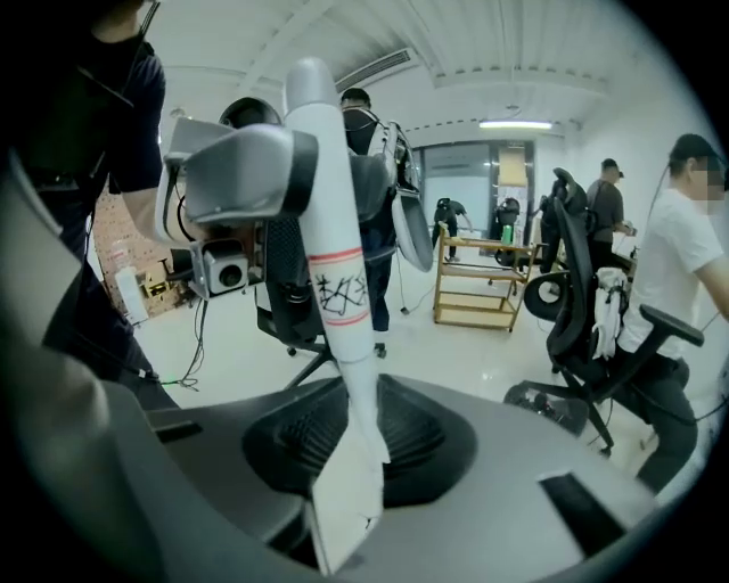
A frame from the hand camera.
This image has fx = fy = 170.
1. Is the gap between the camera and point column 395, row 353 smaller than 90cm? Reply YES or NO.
NO.
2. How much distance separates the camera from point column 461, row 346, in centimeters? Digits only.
107.8
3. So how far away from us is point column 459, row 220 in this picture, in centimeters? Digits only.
347.3
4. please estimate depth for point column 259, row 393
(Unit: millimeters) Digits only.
833
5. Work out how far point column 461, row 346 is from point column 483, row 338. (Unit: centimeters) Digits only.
21.8
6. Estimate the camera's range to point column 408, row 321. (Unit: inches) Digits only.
55.8
